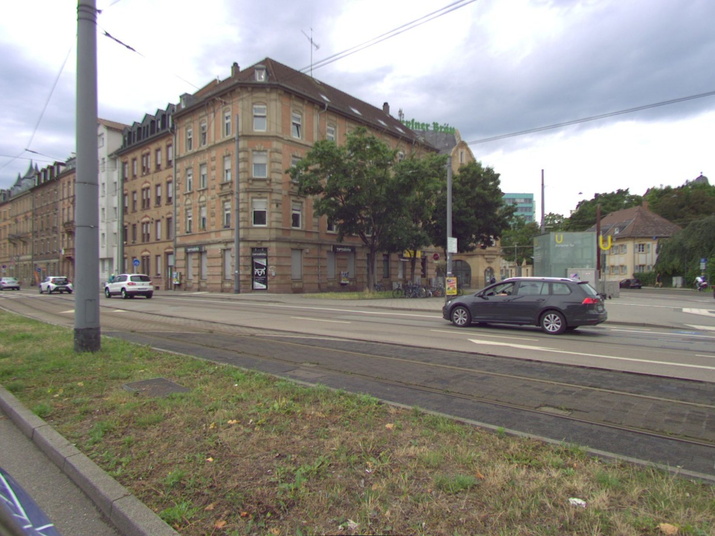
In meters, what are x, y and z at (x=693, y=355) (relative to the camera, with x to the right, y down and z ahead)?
(6.34, 1.61, 8.37)

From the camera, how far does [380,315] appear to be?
1807 centimetres

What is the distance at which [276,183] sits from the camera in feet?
110

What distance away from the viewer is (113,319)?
16322 mm

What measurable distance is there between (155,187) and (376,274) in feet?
76.3

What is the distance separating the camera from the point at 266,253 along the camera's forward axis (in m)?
36.1

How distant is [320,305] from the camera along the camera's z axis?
80.2 feet

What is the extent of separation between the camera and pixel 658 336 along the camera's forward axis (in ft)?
36.8

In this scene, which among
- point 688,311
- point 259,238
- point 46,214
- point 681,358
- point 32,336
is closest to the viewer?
point 681,358

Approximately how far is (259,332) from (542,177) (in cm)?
4478

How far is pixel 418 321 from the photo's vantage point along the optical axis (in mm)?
15308

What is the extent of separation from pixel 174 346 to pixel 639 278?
72.8 m

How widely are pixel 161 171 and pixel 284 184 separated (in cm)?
1537

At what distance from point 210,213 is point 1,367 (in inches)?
1215

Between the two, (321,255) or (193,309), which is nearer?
(193,309)

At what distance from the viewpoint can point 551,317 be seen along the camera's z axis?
11.5 meters

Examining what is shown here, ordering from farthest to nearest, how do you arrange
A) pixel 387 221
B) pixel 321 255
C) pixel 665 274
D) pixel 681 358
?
pixel 665 274 → pixel 321 255 → pixel 387 221 → pixel 681 358

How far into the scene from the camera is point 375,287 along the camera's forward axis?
37243mm

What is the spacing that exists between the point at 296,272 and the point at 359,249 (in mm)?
7867

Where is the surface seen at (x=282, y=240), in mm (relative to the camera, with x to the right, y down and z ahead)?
(-5738, -2066, 34040)

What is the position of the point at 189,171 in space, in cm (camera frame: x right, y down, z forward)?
(-1473, -820, 3916)

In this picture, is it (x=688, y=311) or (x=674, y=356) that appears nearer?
(x=674, y=356)

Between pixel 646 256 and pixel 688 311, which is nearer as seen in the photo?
pixel 688 311
